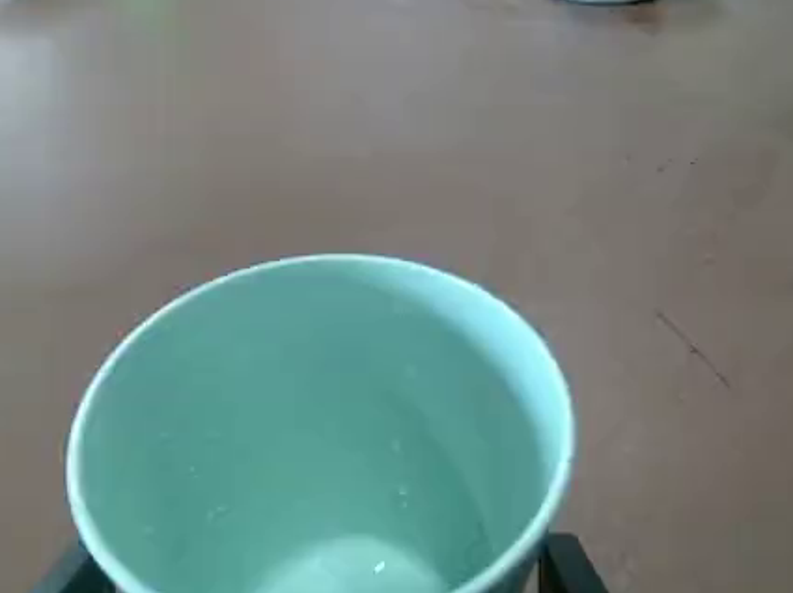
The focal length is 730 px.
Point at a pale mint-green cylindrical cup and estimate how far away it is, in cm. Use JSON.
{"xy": [321, 452], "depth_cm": 15.7}
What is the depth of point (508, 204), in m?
0.310
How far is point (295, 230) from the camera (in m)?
0.299
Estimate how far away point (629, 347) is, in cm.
23.6
